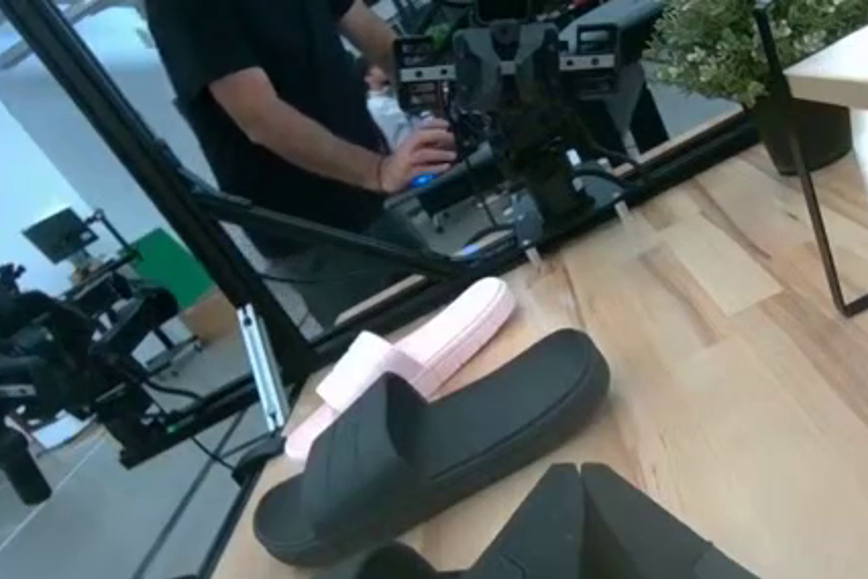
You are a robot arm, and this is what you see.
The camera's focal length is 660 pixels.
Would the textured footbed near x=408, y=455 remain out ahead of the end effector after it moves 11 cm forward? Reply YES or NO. YES
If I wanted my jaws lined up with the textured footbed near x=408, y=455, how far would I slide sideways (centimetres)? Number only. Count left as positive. +8.2
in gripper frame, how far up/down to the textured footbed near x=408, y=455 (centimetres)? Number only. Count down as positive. +14.0
